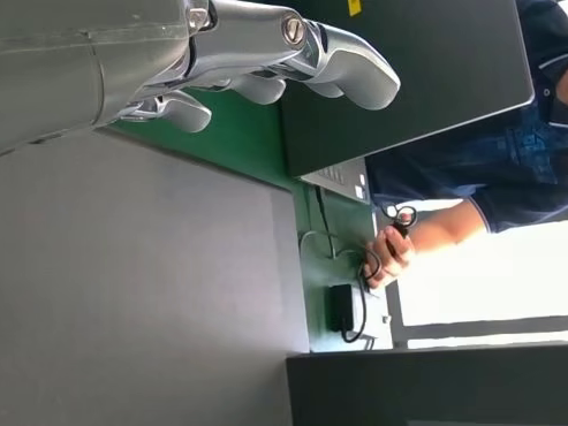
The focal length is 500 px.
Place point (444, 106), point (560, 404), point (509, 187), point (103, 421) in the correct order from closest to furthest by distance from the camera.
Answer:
point (103, 421), point (560, 404), point (444, 106), point (509, 187)

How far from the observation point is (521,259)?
9.136ft

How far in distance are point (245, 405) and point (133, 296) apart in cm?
13.4

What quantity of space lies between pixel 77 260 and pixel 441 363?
0.254 meters

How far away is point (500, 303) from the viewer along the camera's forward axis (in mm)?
2794

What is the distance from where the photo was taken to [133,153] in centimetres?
28.7

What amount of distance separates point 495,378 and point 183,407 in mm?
206

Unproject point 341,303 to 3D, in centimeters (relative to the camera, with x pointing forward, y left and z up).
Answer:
(58.8, -6.8, -10.7)

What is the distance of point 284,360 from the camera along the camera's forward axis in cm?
41.1

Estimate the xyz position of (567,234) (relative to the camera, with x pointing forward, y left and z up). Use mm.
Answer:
(2707, -1524, -116)

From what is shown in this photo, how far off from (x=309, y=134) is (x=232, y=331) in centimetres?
23.6

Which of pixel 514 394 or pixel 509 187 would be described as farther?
pixel 509 187

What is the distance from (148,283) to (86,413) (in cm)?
7.7

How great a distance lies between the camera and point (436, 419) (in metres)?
0.346

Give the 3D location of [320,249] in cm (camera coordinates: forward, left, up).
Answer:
(57.8, -4.2, -4.2)

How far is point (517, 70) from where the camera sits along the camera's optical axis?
41.2 centimetres

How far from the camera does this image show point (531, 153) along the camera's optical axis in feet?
3.553

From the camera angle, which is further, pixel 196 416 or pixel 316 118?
pixel 316 118

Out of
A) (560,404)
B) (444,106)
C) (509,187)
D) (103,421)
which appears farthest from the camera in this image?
(509,187)

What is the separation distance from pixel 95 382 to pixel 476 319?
2912mm

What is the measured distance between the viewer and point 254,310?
0.381 meters

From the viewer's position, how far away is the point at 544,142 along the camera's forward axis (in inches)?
42.35

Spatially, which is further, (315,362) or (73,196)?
(315,362)
